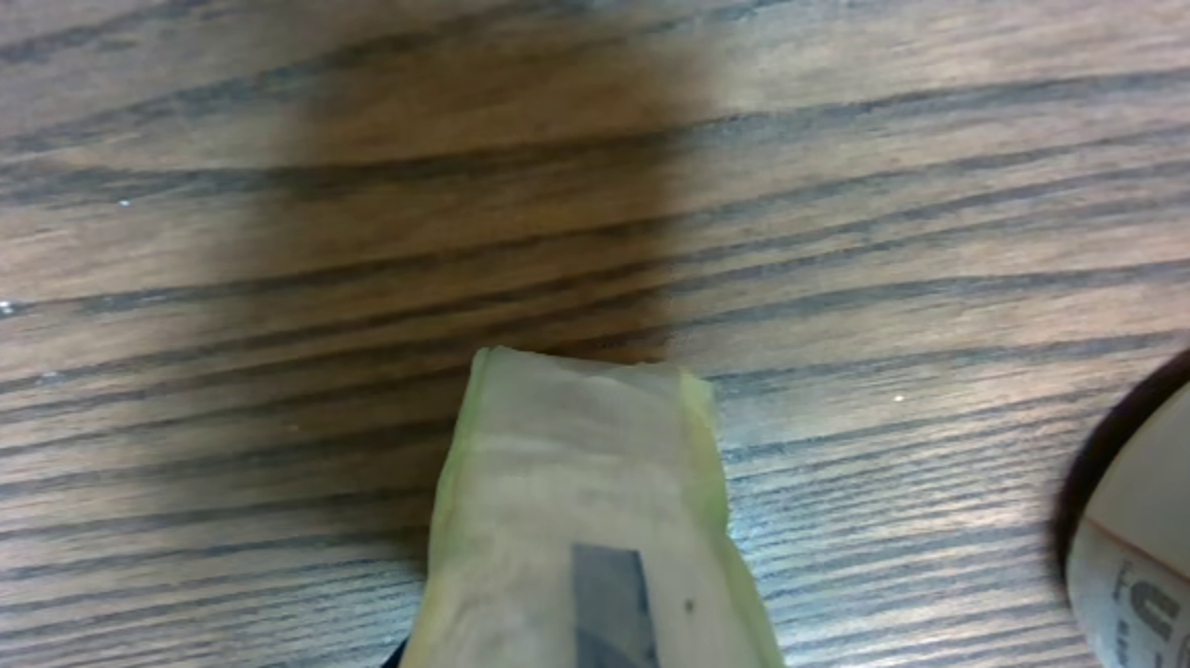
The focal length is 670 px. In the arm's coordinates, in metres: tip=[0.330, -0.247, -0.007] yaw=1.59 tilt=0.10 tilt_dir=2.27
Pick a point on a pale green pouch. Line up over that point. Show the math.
Pale green pouch: pixel (595, 636)
Spot straight below the gripper: (555, 599)
Gap right in the image ≈ 0.001 m
Gap up in the image ≈ 0.025 m (measured parallel to the ground, though from here the point appears below the landing spot)
Image right, in the arm's axes = (cos(yaw), sin(yaw)) = (cos(1.59), sin(1.59)) = (-0.019, 1.000)
Image up, in the arm's axes = (-sin(yaw), cos(yaw)) = (-1.000, -0.019)
Move = gap right · image right + gap up · image up = 0.001 · (-0.019, 1.000) + 0.025 · (-1.000, -0.019) = (-0.025, 0.001) m
New position = tip + move = (0.330, -0.247) + (-0.025, 0.001) = (0.305, -0.246) m
Distance to move = √((-0.025)² + 0.001²) = 0.025 m
Lined up already (within 0.02 m)? 0.025 ≥ 0.02, so no
